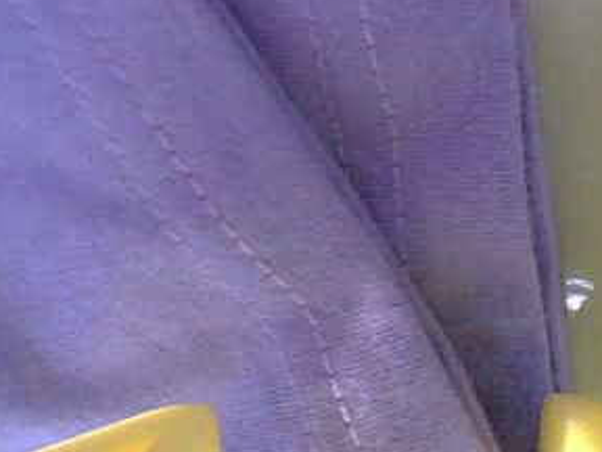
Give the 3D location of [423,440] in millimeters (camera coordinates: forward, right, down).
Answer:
(101, 15, 25)

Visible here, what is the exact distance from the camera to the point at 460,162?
0.09 meters

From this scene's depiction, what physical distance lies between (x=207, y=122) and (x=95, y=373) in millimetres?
38

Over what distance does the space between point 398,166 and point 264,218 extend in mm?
17

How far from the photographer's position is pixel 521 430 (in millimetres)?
101

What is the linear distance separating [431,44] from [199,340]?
0.05m

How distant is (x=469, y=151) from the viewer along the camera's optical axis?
0.09m

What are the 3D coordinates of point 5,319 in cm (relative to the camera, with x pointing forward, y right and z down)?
(11.1, -3.8, 1.2)

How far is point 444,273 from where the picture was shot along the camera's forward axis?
0.10 m

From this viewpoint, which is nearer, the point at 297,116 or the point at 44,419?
the point at 297,116

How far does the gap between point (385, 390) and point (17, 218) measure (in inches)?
1.98

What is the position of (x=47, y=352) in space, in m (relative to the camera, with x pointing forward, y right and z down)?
(0.110, -0.032, 0.016)

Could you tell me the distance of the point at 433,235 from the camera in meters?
0.09

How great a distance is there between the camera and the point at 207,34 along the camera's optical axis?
9.0 cm

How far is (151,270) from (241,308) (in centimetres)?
1.2

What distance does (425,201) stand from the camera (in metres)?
0.09

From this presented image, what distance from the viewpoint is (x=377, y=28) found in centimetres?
8.6

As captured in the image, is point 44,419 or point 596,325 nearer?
point 596,325

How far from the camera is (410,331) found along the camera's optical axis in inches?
3.84

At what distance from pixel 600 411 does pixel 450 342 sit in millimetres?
20
